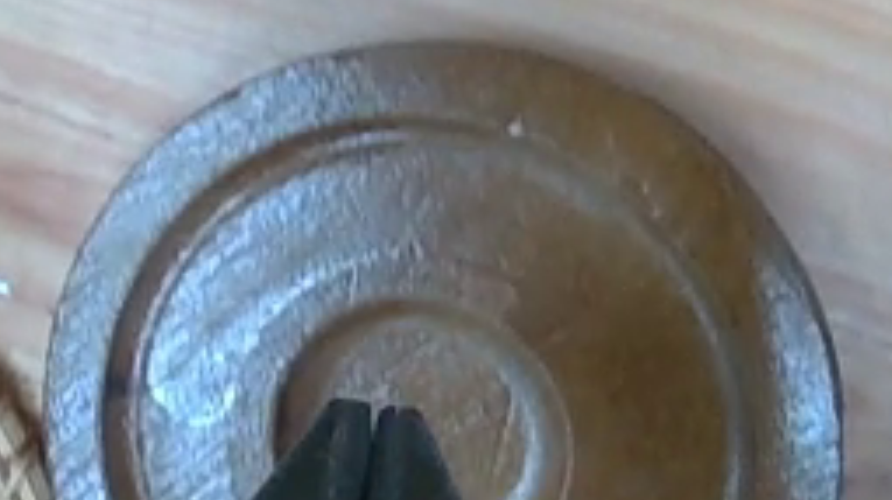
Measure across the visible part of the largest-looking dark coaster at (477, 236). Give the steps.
Physical size ≈ 10.6 cm
Opposite edges: (64, 299), (832, 384)
Size in pixels = √((832 − 64)² + (384 − 299)²) = 773 px
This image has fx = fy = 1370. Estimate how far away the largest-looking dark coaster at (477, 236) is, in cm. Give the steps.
Distance from the camera = focal length × physical size / size in pixels = 1370 × 10.6 / 773 = 18.8 cm
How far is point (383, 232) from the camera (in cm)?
18.1
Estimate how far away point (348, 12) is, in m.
0.19
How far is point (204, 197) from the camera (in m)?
0.19
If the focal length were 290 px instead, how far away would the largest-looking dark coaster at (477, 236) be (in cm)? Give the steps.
Distance from the camera = focal length × physical size / size in pixels = 290 × 10.6 / 773 = 4.0 cm
